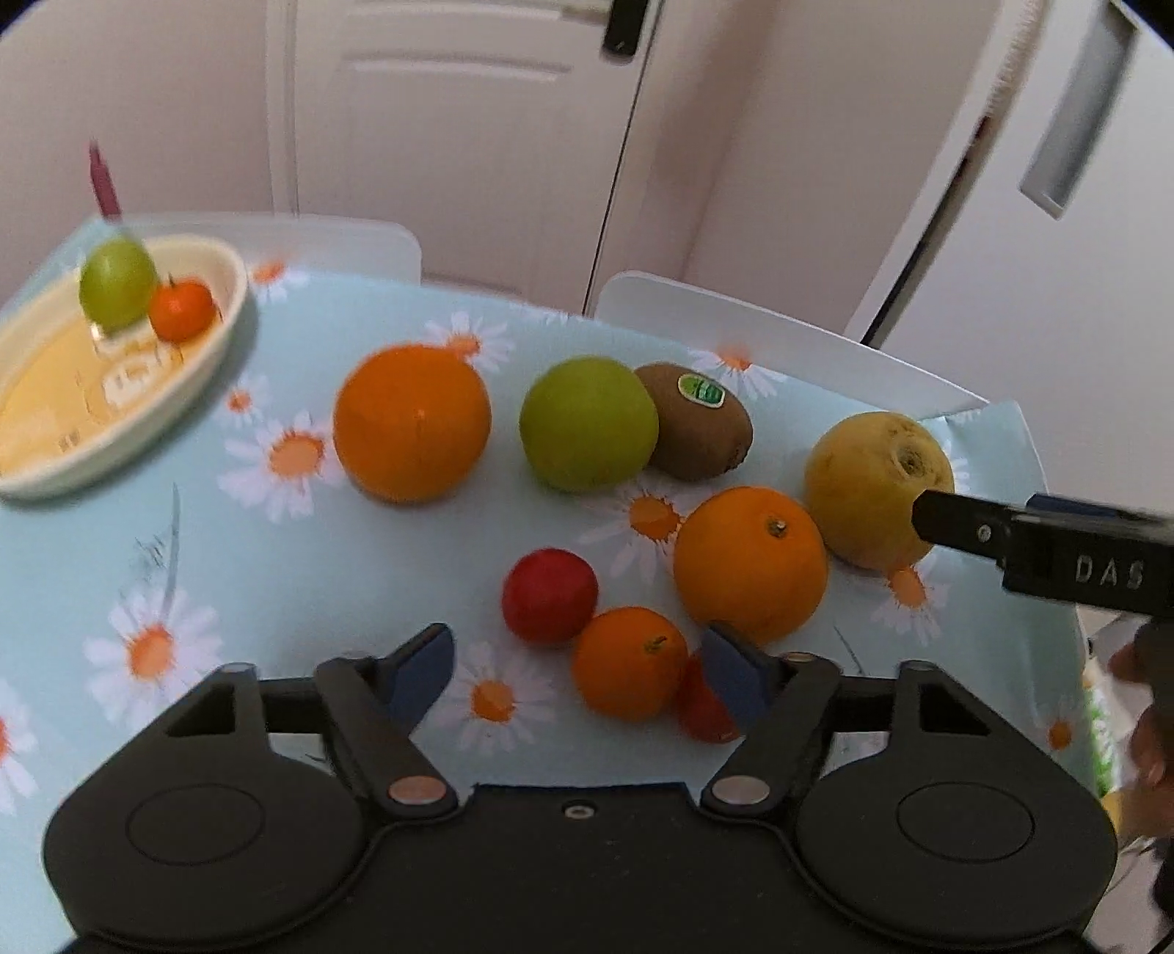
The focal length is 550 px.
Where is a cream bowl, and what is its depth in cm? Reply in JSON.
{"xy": [184, 397], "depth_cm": 19.5}
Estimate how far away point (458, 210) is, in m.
1.098
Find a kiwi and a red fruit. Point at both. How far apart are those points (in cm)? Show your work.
Kiwi: pixel (698, 423), depth ≈ 22.2 cm
Red fruit: pixel (549, 595), depth ≈ 17.2 cm
Difference across the image ≈ 8.6 cm
Depth difference = 22.2 − 17.2 = 5.0 cm
Straight-line distance = √(difference across the image² + depth difference²) = √(8.6² + 5.0²) = 9.9 cm
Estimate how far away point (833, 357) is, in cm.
29.6
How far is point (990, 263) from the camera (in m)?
0.283
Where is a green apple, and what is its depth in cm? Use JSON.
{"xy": [589, 424], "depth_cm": 19.6}
